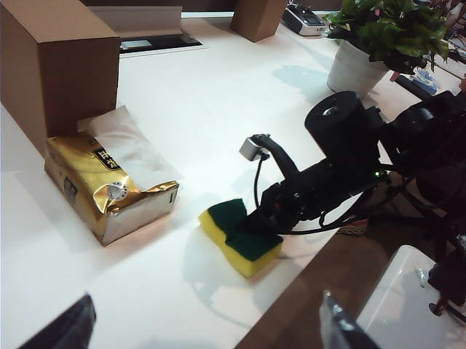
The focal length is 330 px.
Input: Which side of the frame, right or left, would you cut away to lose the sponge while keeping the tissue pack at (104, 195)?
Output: right
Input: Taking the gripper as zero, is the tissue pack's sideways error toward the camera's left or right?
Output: left
